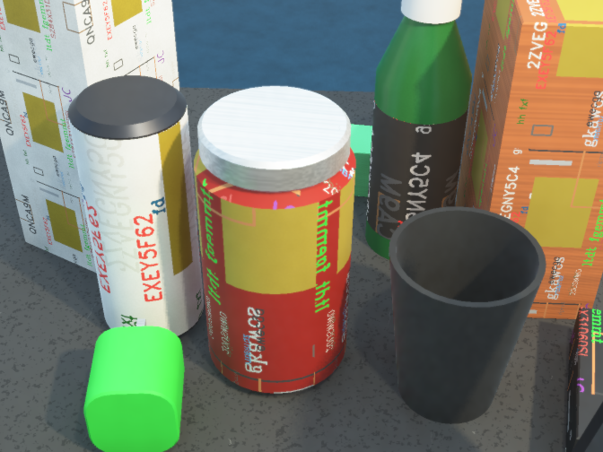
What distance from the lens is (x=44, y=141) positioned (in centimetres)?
46.5

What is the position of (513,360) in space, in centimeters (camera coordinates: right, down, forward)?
(11.1, 7.1, 45.6)

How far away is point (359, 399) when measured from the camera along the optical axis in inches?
17.15

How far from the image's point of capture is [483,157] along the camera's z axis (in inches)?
18.20

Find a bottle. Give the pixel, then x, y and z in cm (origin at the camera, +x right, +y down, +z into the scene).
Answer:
(417, 119), at (6.1, -5.5, 45.7)

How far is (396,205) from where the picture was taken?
19.46 inches

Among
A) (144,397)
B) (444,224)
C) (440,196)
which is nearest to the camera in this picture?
(144,397)

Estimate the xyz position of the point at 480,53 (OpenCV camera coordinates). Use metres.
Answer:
(0.099, -0.095, 0.483)

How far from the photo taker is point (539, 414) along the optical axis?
0.428m

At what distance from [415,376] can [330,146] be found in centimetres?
12.1

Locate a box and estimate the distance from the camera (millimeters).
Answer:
[561, 128], 406 millimeters

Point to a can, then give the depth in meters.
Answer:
[139,200], 0.403 meters

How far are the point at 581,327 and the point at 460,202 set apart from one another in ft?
0.423

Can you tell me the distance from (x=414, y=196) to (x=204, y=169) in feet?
0.496

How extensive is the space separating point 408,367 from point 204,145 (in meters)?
0.142

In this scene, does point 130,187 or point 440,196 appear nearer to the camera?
point 130,187

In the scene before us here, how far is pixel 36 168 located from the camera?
0.482m

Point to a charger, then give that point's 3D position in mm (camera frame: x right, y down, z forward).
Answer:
(135,389), at (-72, 71, 383)

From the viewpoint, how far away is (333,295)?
40.7cm

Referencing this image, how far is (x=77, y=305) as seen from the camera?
0.488m
